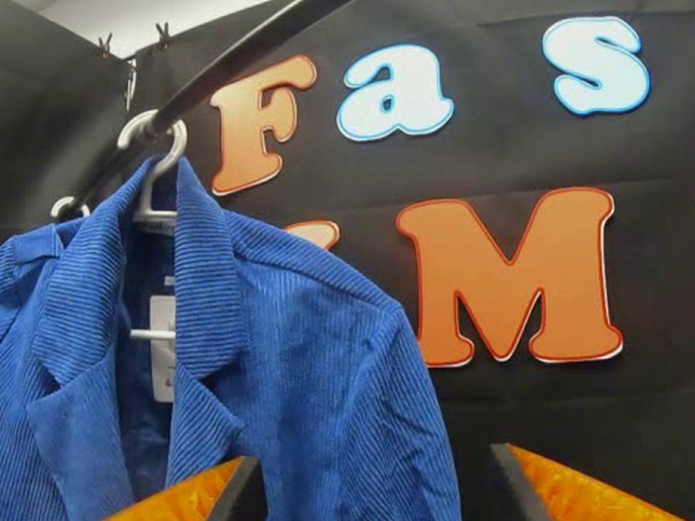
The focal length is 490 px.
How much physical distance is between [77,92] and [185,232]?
102.2 cm

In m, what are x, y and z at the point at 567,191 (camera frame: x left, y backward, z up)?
(-0.372, -0.734, 0.133)

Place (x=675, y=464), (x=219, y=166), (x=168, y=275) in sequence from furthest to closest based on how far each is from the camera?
(x=219, y=166) → (x=675, y=464) → (x=168, y=275)

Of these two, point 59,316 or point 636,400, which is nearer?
point 59,316

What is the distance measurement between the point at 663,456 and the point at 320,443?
0.67 m

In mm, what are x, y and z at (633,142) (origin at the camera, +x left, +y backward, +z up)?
(-492, -685, 231)

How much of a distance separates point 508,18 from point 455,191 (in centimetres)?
44.4

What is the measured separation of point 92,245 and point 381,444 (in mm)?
258

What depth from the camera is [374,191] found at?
2.916 ft

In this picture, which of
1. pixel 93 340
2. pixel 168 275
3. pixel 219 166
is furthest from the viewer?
pixel 219 166

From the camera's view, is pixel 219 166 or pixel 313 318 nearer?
pixel 313 318

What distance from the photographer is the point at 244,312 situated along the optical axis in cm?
32.2

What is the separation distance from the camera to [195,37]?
3.681 ft

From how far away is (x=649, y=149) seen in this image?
67.1 cm

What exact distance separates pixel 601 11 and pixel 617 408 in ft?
2.82

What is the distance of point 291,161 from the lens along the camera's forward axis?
3.211 feet

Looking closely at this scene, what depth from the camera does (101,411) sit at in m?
0.28

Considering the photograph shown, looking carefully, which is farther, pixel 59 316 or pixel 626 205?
pixel 626 205

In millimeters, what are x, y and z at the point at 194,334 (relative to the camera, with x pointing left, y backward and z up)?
(102, -298, -55)

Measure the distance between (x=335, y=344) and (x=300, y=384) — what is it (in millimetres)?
41

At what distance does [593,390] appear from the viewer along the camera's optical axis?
685 mm

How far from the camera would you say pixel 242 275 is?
33.2 cm

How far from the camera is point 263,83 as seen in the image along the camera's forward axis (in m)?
1.04
